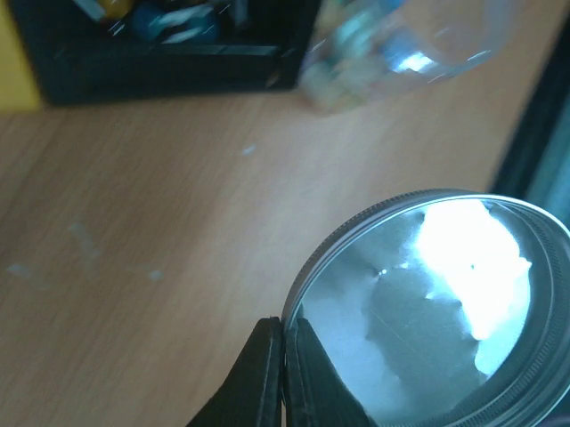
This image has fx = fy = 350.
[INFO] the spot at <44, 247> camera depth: 0.173 m
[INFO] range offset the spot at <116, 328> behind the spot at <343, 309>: 0.086 m
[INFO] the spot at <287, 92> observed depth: 0.222 m
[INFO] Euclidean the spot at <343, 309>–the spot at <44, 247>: 0.155 m
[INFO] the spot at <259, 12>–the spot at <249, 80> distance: 0.039 m
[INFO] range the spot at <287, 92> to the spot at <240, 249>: 0.104 m
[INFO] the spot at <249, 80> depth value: 0.177 m
